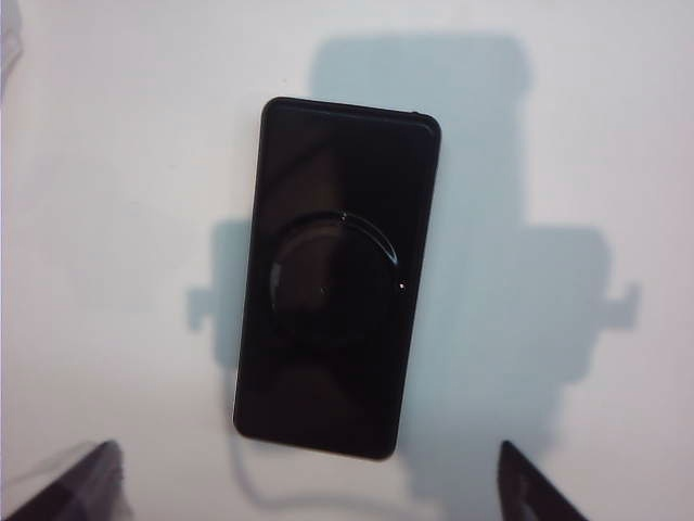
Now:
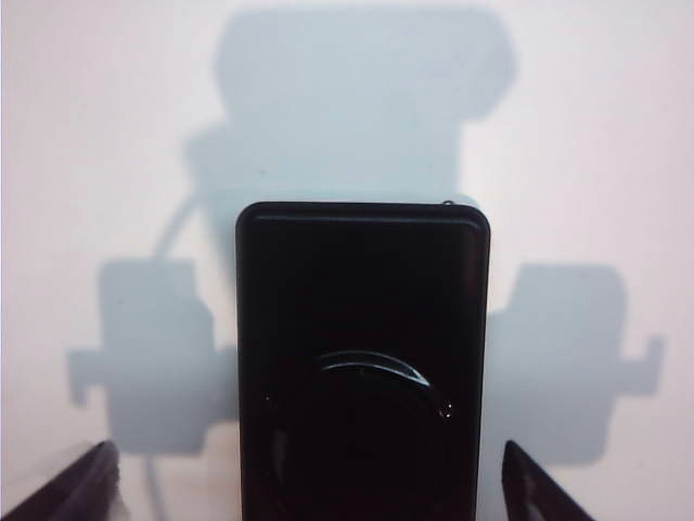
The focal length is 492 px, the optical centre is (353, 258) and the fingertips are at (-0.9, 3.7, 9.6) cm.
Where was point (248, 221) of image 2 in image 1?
[270, 109]
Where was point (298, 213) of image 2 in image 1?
[306, 106]
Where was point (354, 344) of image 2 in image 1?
[337, 206]
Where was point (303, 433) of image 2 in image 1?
[293, 269]
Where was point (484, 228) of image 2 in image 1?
[436, 133]
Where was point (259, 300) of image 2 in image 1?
[272, 168]
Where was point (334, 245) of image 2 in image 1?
[328, 133]
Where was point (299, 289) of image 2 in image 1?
[301, 163]
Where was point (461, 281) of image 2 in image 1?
[415, 170]
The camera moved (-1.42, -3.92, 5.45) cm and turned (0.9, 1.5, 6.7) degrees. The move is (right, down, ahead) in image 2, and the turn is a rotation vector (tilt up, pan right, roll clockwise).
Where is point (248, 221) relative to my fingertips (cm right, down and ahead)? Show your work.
Match in image 1: (270, 109)
Lens distortion: small
Corrected for the turn = (270, 109) rotated by (-0.9, -1.5, -6.7) degrees = (241, 128)
Disparity in y = 128 - 221 = -93 px
Pixels from centre = 128 - 258 = -130 px
Depth = (focal length * move down - pixels from centre * move ahead) / disparity = (492 * (-3.92) - (-130) * 5.45) / (-93) = (-1928.64 - (-708.5)) / (-93) = -1220.14 / (-93) = 13.1 cm
Right of the camera = (x - centre x) * depth / focal length = (248 - 353) * 13.1 / 492 = -2.8 cm
Down from the camera = (y - centre y) * depth / focal length = (221 - 258) * 13.1 / 492 = -1.0 cm
Offset = (right, down, depth) - fingertips = (-2.8, -1.0, 13.1) - (-0.9, 3.7, 9.6) = (-1.9, -4.7, 3.5) cm
Between the fingers? no
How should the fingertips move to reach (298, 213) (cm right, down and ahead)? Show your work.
Match in image 1: (306, 106)
Lens distortion: small
Corrected for the turn = (306, 106) rotated by (-0.9, -1.5, -6.7) degrees = (276, 121)
Disparity in y = 121 - 213 = -92 px
Pixels from centre = 121 - 258 = -137 px
Depth = (focal length * move down - pixels from centre * move ahead) / disparity = (492 * (-3.92) - (-137) * 5.45) / (-92) = (-1928.64 - (-746.65)) / (-92) = -1181.99 / (-92) = 12.8 cm
Right of the camera = (x - centre x) * depth / focal length = (298 - 353) * 12.8 / 492 = -1.4 cm
Down from the camera = (y - centre y) * depth / focal length = (213 - 258) * 12.8 / 492 = -1.2 cm
Offset = (right, down, depth) - fingertips = (-1.4, -1.2, 12.8) - (-0.9, 3.7, 9.6) = (-0.5, -4.9, 3.2) cm
Between the fingers? no
